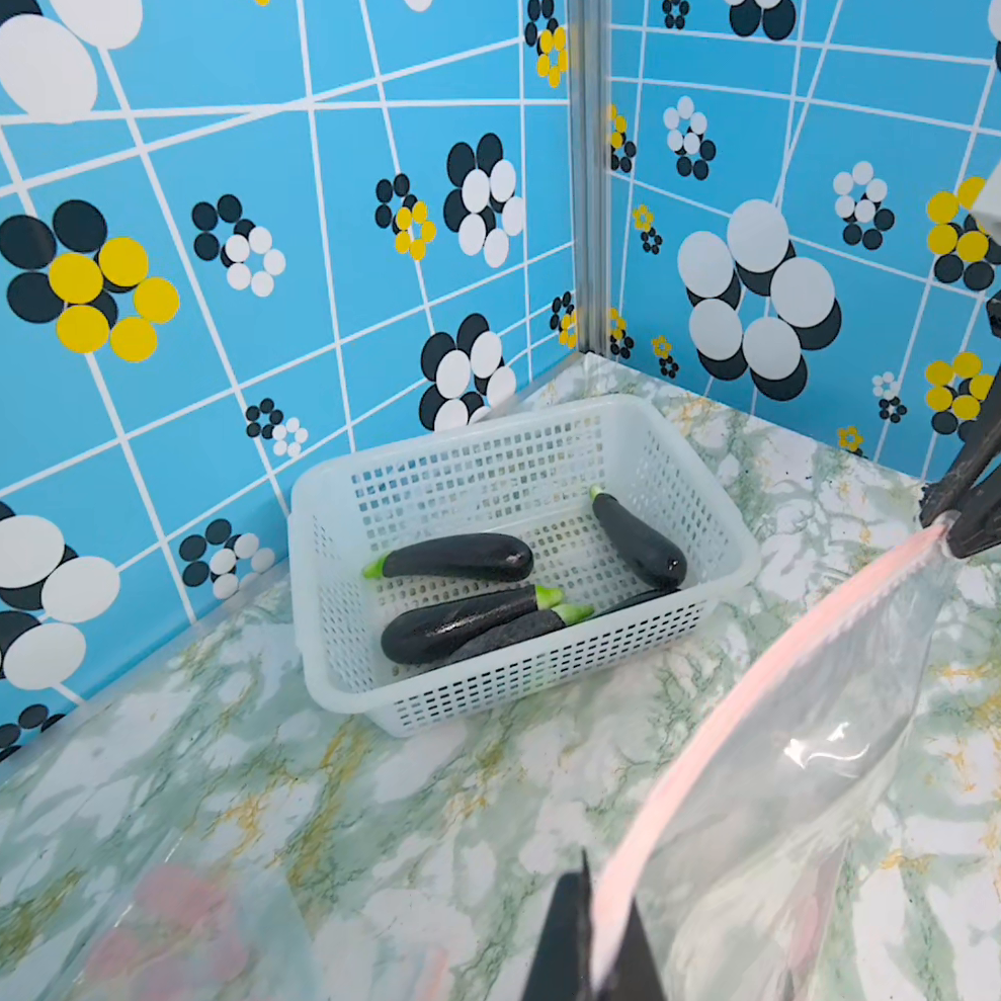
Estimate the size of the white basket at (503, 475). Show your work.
Physical span: about 35.9 cm
Edge pixels: (295, 621), (716, 483)
Span in the image = sqrt((716 - 295)^2 + (621 - 483)^2) = 443 px
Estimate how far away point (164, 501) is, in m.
0.592
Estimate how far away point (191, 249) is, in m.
0.537
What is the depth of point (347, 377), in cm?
70.3
